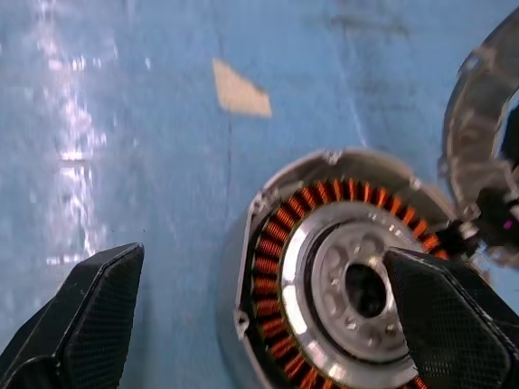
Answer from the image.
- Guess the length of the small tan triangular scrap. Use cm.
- 3.1 centimetres
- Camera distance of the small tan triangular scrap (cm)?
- 16.9 centimetres
